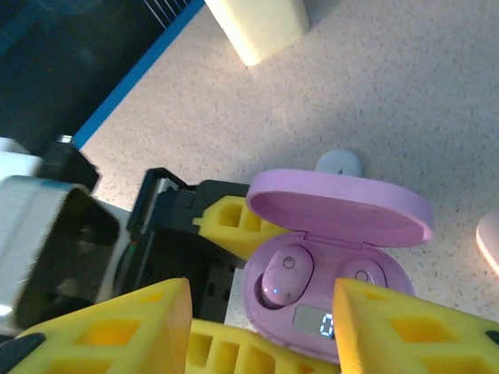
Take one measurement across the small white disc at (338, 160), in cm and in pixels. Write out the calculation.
Actual size ≈ 4.5 cm
Edges: (319, 158), (362, 164)
Size in the image = √((362 - 319)² + (164 - 158)²) = 43 px
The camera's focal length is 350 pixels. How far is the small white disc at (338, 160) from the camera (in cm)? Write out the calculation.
Depth = focal length × actual size / size in the image = 350 × 4.5 / 43 = 36.6 cm
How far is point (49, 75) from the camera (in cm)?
61.0
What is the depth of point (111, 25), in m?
0.658
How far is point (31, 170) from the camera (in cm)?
11.5
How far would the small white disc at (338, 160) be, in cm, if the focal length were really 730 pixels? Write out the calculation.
Depth = focal length × actual size / size in the image = 730 × 4.5 / 43 = 76.4 cm
